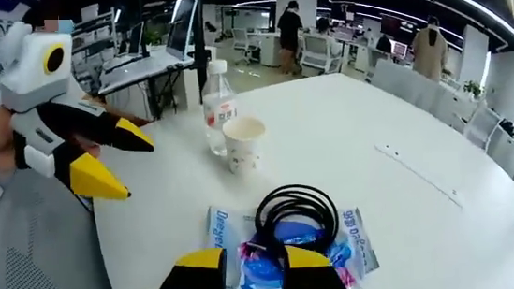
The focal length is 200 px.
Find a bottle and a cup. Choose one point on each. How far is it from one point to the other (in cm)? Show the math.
Bottle: pixel (218, 94), depth ≈ 30.6 cm
Cup: pixel (243, 132), depth ≈ 32.2 cm
Difference across the image ≈ 7.2 cm
Depth difference = 32.2 - 30.6 = 1.6 cm
Total distance = sqrt(difference across the image^2 + depth difference^2) = sqrt(7.2^2 + 1.6^2) = 7.4 cm
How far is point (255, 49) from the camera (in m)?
4.096
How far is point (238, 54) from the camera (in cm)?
426.5
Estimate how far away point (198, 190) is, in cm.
31.1
